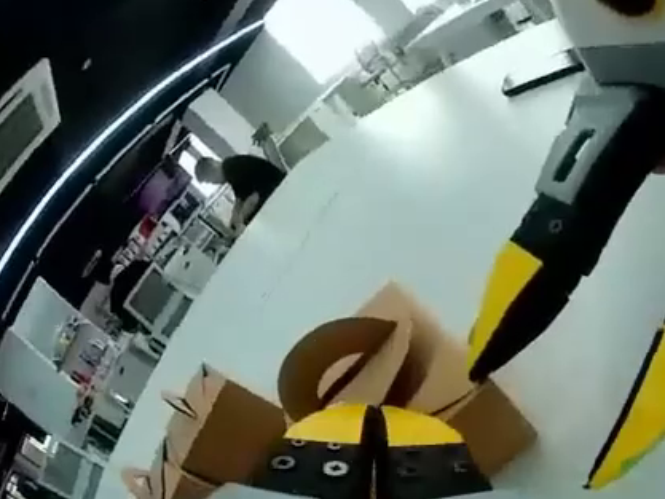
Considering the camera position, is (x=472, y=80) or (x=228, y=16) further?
(x=228, y=16)

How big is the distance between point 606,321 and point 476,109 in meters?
0.420

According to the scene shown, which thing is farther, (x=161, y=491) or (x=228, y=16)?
(x=228, y=16)

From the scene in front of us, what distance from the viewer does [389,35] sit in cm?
382.0

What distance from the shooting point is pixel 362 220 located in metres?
0.489

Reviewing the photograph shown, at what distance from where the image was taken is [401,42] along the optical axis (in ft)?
12.299

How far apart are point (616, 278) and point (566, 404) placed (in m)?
0.086

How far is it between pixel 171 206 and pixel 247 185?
1144 mm

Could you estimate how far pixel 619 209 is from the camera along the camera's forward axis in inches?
3.43

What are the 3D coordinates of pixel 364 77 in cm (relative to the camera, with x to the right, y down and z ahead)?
(39.0, -233.9, 412.9)

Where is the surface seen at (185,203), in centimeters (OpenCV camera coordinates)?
(-151.0, -46.9, 319.6)

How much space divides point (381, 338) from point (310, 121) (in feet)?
14.184

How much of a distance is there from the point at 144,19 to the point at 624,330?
12.210 feet

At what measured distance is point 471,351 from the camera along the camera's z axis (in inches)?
4.20

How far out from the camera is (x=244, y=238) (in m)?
1.116

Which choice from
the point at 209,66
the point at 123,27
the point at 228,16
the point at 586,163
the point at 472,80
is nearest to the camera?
the point at 586,163

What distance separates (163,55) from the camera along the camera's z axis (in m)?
3.192

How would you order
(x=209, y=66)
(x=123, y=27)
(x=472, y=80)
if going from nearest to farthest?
(x=472, y=80)
(x=123, y=27)
(x=209, y=66)

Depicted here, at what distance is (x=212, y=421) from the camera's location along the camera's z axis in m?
0.249

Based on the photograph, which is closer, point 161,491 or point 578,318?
point 578,318

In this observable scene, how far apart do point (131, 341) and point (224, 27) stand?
159.38 inches

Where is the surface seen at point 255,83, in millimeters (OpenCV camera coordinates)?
(-1334, -2761, 5055)

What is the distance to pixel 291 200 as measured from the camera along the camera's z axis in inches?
37.77
